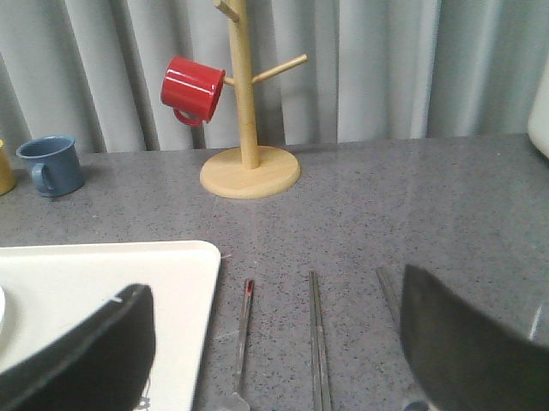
Question: Judging by depth only, is point (150, 211) nearer to the viewer than point (13, 345)? True or false?
Answer: false

Question: Estimate the camera's range to point (491, 374). Use inches.
Answer: roughly 2.9 inches

Question: Where along the depth axis is point (395, 381), counting from the camera (inches)?
Answer: roughly 12.9 inches

Question: Which of point (88, 393) and point (21, 200) is the camera farther from?
Answer: point (21, 200)

Question: Depth of point (78, 227) from the viewer (inches)?
Answer: roughly 20.9 inches

